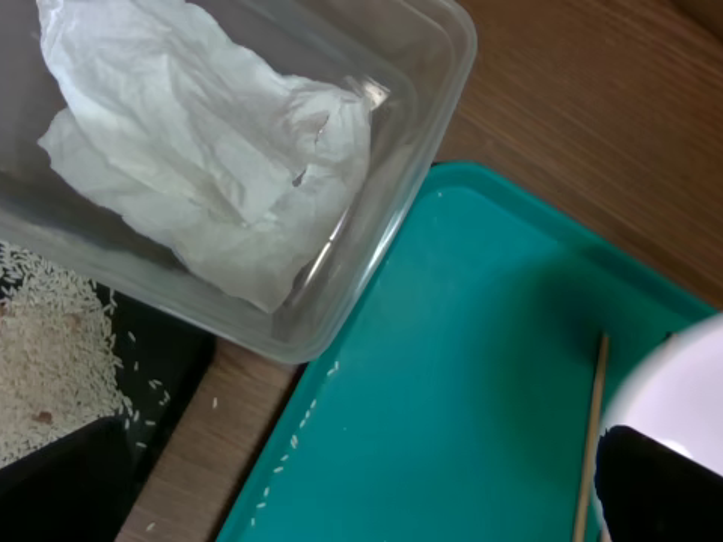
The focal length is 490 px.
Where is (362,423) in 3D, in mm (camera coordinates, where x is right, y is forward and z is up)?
(1, 334, -105)

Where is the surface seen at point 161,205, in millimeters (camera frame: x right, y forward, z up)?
(-116, 285, 38)

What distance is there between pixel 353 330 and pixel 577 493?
21.7 centimetres

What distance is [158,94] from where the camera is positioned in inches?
9.76

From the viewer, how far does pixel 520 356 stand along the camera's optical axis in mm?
354

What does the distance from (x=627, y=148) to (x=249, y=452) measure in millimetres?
351

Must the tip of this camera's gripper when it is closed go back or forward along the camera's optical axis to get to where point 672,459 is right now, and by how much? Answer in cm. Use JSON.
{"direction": "back", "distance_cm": 2.0}

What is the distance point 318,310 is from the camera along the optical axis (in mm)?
272

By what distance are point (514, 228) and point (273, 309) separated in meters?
0.18

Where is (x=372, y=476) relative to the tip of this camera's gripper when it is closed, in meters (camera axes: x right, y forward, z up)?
(0.008, 0.242, -0.108)

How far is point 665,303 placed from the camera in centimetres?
37.3

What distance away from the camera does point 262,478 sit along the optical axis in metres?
0.32

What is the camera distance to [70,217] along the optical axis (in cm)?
28.8

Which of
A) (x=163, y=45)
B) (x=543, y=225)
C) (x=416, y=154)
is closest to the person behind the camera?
(x=416, y=154)

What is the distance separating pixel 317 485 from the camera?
330mm

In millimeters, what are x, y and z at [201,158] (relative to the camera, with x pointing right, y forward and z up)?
(-82, 252, 58)

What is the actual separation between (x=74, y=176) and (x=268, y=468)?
0.706 feet

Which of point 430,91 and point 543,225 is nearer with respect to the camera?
point 430,91

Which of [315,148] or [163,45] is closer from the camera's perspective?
[163,45]

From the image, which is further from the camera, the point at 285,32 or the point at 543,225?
the point at 543,225

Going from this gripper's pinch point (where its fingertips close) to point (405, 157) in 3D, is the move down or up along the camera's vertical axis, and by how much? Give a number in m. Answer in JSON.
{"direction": "up", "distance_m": 0.093}

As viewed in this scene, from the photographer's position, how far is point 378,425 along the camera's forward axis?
33.6 centimetres

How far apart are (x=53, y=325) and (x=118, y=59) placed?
0.16 m

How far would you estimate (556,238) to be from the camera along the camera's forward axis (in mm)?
354

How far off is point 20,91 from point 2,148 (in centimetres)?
3.5

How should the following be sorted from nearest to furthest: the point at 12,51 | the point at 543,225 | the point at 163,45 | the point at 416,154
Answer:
the point at 416,154 → the point at 163,45 → the point at 12,51 → the point at 543,225

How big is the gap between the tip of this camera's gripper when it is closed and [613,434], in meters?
0.05
